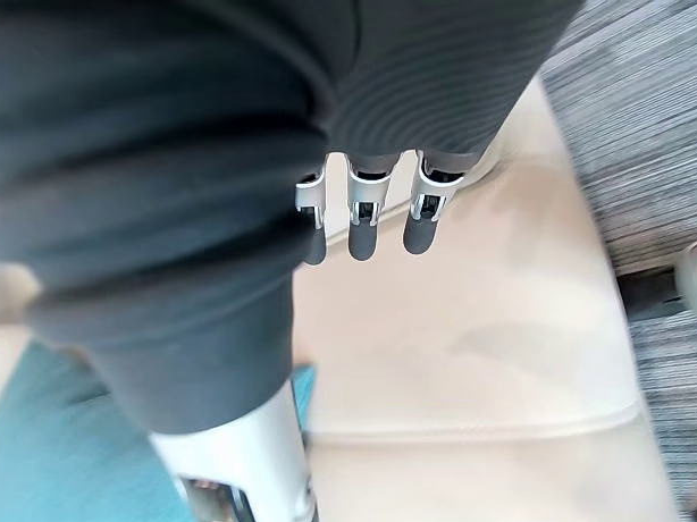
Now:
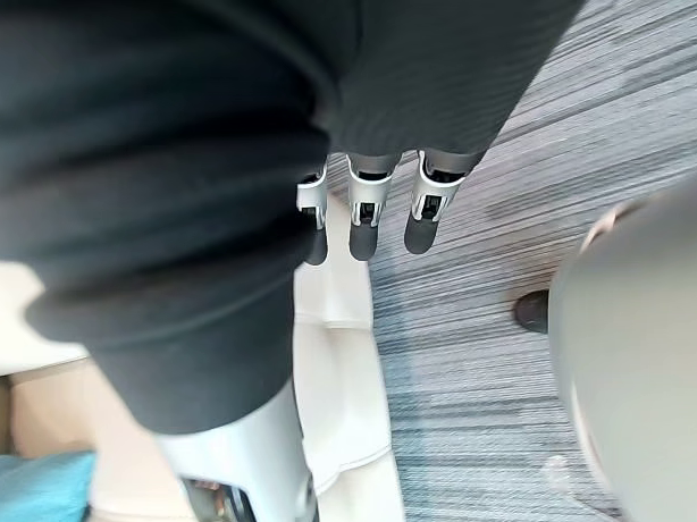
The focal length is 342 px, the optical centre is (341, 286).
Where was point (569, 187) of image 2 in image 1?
out of view
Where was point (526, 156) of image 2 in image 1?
out of view
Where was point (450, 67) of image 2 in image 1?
on the gripper
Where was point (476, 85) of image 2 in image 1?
on the gripper
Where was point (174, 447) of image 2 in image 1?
on the gripper
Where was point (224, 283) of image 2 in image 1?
on the gripper
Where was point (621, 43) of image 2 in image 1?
out of view
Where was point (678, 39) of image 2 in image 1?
out of view
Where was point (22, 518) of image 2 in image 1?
hidden
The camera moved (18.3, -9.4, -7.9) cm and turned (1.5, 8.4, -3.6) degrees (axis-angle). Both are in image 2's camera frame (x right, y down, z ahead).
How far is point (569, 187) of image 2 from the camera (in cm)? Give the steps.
In image 1: out of view, so can't triangulate
Estimated depth ≈ 52.5 cm
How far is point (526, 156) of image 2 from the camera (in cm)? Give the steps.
In image 1: out of view, so can't triangulate
Estimated depth ≈ 55.7 cm
